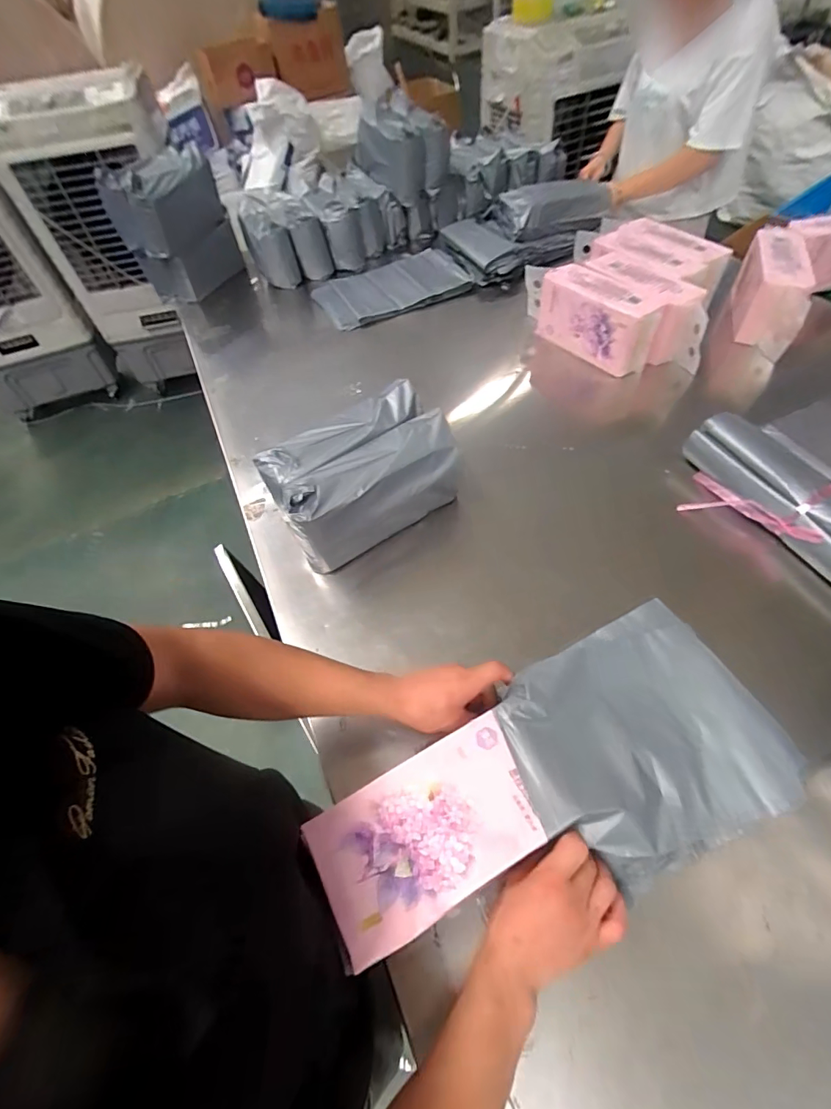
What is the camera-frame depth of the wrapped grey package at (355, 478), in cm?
75.1
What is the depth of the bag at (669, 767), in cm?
52.5
